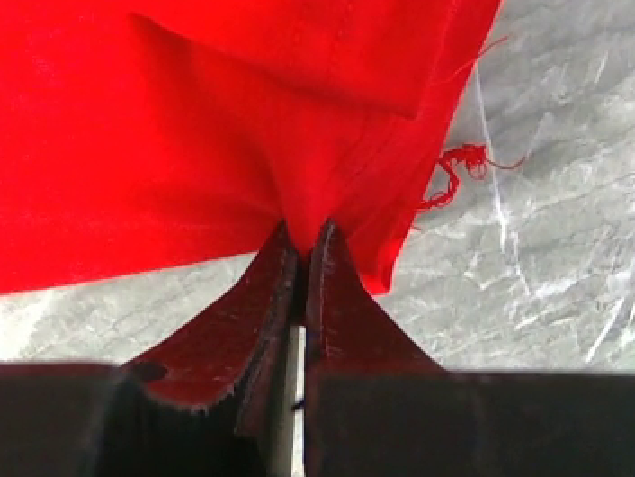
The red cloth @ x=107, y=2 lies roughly 2.5 inches from the fingertips.
